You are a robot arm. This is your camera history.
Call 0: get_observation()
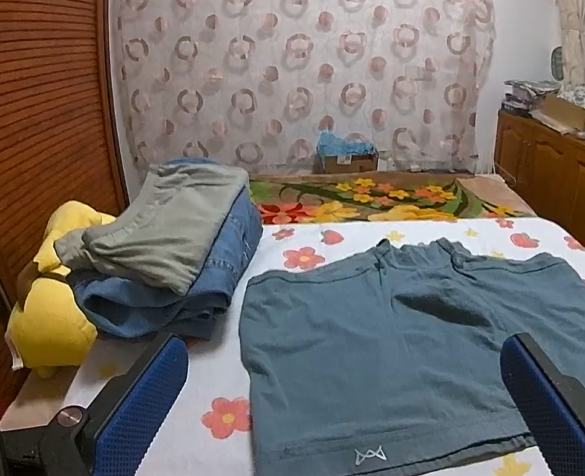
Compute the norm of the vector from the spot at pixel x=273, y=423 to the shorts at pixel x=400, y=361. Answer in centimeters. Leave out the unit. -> 12.3
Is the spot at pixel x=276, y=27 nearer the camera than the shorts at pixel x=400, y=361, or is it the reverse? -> shorts at pixel x=400, y=361
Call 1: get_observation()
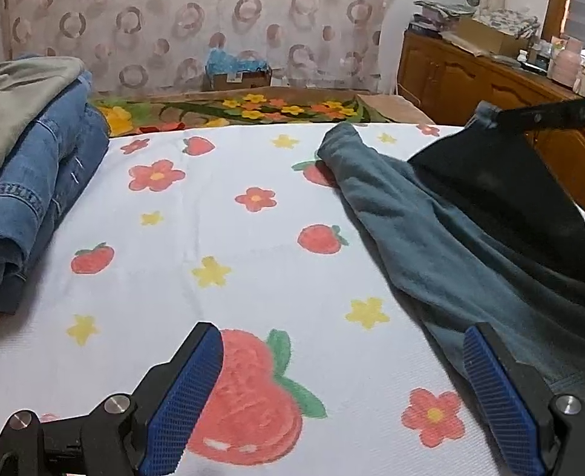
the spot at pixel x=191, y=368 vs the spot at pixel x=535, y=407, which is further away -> spot at pixel x=191, y=368
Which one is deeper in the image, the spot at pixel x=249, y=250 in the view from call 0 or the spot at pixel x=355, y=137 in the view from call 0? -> spot at pixel x=355, y=137 in the view from call 0
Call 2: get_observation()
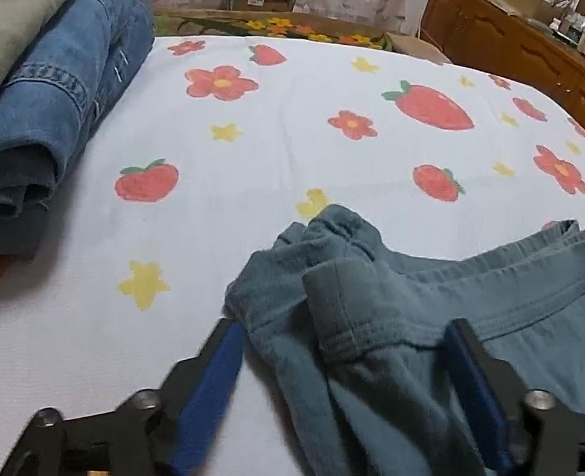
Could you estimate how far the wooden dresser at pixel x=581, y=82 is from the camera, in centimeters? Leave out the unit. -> 97.5
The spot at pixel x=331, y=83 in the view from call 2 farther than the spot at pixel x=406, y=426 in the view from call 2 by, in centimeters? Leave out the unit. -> 18.1
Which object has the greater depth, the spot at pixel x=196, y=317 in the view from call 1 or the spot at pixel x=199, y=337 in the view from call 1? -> spot at pixel x=196, y=317 in the view from call 1
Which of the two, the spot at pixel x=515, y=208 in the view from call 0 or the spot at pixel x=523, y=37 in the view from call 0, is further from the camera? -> spot at pixel x=523, y=37 in the view from call 0
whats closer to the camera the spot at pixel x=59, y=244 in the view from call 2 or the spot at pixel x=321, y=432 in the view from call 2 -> spot at pixel x=321, y=432 in the view from call 2
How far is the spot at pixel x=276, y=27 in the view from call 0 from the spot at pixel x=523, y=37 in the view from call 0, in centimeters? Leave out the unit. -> 144.8
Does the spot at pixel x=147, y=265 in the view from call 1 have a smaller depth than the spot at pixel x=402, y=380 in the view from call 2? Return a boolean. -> False
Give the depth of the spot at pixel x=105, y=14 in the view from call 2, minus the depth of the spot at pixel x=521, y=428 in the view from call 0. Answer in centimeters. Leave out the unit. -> -7.2
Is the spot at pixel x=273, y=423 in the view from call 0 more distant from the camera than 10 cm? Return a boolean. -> True
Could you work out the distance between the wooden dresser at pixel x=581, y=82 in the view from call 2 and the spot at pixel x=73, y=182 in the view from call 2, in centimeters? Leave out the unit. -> 150.8
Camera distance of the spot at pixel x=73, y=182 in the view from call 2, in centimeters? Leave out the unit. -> 16.4
